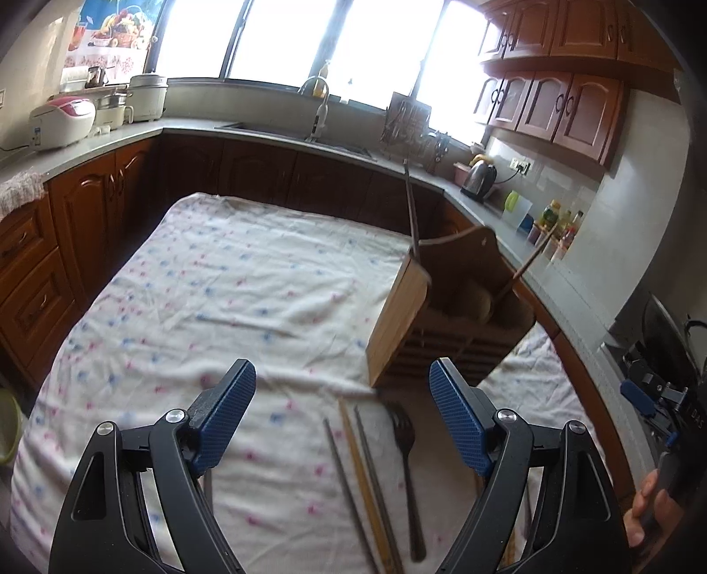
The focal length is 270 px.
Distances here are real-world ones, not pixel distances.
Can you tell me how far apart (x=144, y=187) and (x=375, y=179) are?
1.101 metres

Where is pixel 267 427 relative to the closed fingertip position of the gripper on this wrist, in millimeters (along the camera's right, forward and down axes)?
(-62, 80, 85)

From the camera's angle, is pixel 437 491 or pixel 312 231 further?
pixel 312 231

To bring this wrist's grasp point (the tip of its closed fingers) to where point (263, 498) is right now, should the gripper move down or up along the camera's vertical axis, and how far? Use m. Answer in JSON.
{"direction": "down", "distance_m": 0.126}

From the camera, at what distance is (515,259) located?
682mm

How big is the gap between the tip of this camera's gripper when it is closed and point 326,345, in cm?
17.9

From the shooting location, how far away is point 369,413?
0.251m

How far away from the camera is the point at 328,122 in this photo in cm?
144.5

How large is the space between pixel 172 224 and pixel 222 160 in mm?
861

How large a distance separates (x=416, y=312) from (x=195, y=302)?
24.8 cm

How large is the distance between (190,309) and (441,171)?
168.7 centimetres

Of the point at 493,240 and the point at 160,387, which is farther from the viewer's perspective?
the point at 493,240

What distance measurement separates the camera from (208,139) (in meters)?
1.002

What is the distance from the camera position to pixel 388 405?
0.263 metres

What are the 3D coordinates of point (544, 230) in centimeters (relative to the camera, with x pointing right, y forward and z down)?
(86.5, 89.8, -25.2)

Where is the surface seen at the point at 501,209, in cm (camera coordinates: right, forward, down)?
(97.3, 138.9, -48.2)

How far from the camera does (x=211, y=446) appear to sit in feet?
0.221

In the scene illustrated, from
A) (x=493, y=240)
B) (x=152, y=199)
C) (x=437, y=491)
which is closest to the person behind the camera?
(x=437, y=491)

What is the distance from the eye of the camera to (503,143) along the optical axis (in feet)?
4.835

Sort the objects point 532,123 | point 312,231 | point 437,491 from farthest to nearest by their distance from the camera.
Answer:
point 532,123
point 312,231
point 437,491

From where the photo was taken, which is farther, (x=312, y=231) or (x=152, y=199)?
(x=152, y=199)

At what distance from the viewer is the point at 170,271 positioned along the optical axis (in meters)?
0.320

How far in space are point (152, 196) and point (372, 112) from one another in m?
1.351

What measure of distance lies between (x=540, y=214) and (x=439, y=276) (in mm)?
1373

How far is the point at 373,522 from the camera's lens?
162 millimetres

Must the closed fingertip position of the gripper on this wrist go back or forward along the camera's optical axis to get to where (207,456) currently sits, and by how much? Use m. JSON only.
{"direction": "back", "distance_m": 0.067}

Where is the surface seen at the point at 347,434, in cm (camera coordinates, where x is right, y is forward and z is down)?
(0.7, 22.7, 13.3)
